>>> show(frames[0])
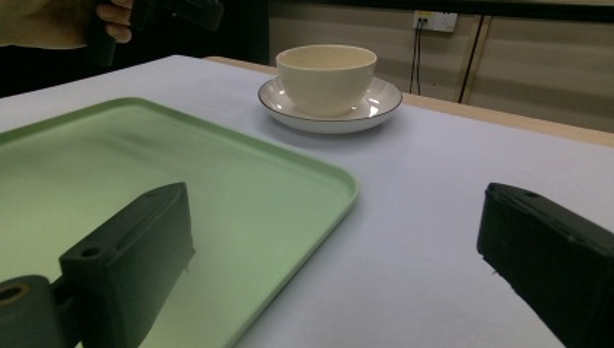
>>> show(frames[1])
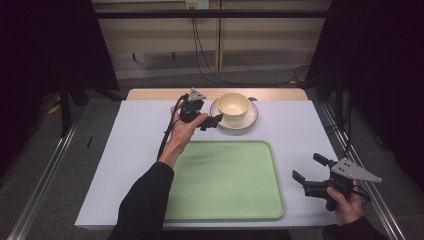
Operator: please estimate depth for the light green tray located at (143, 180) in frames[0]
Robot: 0.288 m
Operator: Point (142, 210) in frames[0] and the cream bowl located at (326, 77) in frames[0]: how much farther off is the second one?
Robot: 0.267 m
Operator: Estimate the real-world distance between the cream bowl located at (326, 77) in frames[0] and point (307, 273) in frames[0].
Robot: 0.214 m
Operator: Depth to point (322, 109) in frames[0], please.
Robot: 0.371 m
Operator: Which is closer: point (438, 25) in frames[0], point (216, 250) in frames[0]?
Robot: Point (216, 250) in frames[0]
